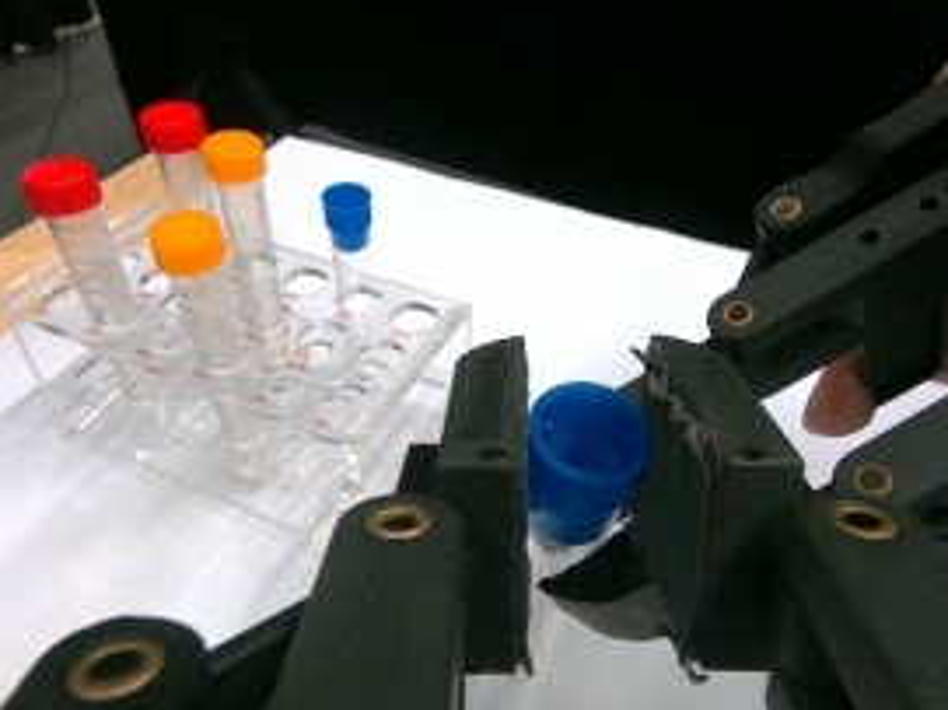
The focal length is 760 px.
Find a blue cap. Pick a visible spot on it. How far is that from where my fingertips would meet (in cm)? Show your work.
Where the fingertips would meet: at (579, 429), depth ≈ 11.4 cm
Blue cap: at (589, 428), depth ≈ 10.0 cm
Ahead = object depth - fingertip depth = 10.0 - 11.4 = -1.4 cm
Right of the fingertips ≈ 0.0 cm
Down from the fingertips ≈ -0.1 cm
Straight-line distance = sqrt(ahead^2 + right^2 + down^2) = sqrt((-1.4)^2 + 0.0^2 + (-0.1)^2) = 1.4 cm
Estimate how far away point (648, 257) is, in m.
0.438
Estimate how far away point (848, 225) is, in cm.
12.4
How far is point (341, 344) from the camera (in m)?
0.271
